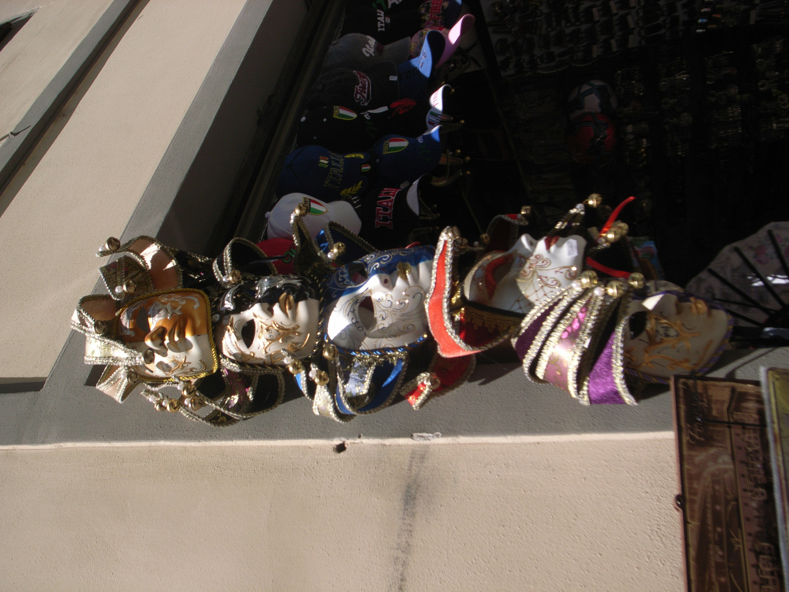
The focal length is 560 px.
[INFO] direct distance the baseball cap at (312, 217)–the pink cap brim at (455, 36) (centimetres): 56.9
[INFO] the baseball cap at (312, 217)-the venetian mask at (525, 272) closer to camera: venetian mask
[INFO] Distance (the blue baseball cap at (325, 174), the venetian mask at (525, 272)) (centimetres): 58.0
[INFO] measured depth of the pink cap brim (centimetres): 125.6
